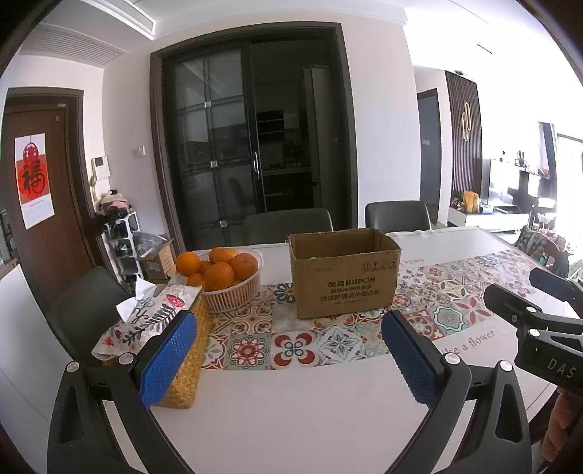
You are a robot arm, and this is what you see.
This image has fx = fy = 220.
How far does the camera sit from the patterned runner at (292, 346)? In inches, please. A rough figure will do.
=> 16 inches
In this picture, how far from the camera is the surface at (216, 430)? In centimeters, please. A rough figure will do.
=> 25 centimeters
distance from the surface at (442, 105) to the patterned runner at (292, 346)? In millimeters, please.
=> 3444 millimeters
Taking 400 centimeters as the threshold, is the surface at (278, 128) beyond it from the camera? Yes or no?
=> No
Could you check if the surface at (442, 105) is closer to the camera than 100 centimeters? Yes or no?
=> No
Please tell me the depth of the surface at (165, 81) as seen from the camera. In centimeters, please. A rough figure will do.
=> 126 centimeters
